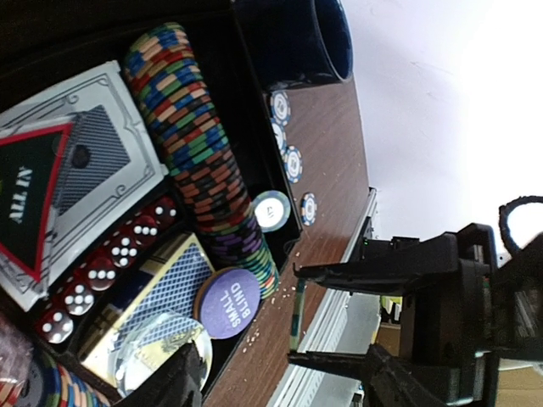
Aligning with the dice located at (55,324). Lateral correction? Vertical correction (centimeters)?
Answer:
9.4 centimeters left and 0.8 centimeters up
Should the TCP slide left or right to align with the purple disc located at (229,305)?
Answer:
left
how to center the jaws on the dark blue cup? left or right, up or down, how much
Use centimeters.
Answer:
0.9 centimeters right and 12.2 centimeters up
What is the depth gap between the gripper fingertips and the purple disc located at (229,305), along the approach direction only (centimeters)?
Answer:
approx. 6.1 centimeters
